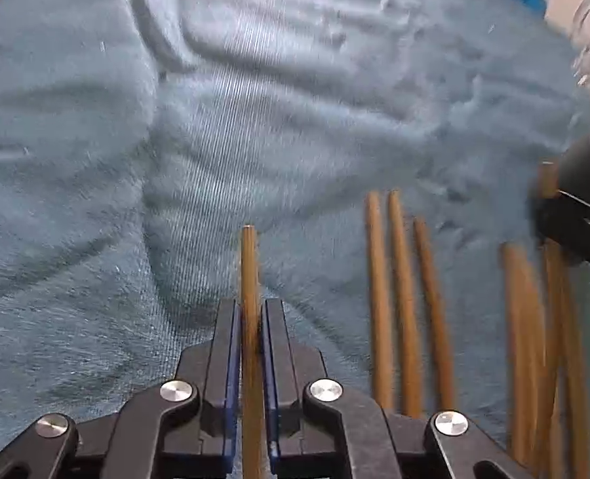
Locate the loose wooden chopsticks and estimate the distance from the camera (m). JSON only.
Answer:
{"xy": [404, 293], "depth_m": 0.186}

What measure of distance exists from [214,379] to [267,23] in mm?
227

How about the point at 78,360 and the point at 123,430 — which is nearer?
the point at 123,430

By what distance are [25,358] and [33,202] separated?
0.067 m

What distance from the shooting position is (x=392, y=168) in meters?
0.218

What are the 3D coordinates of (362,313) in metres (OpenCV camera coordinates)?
(0.031, 0.034, 0.179)

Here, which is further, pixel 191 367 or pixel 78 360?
pixel 78 360

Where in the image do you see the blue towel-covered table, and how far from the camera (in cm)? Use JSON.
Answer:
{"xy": [96, 135], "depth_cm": 16.8}

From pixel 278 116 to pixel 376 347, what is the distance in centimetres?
12.5

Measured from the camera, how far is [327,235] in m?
0.188

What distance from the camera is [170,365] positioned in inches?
5.66

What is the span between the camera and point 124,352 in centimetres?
14.0

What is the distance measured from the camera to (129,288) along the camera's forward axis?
5.88 inches

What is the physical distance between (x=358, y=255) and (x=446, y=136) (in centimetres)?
11.5

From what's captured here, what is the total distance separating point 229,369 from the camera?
89 mm

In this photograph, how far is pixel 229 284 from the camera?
16.4 centimetres

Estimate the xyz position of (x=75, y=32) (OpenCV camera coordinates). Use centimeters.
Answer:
(-12.5, -12.0, 18.6)

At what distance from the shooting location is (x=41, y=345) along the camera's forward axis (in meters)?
0.128

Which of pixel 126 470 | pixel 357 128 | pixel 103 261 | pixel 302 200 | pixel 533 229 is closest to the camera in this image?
pixel 126 470
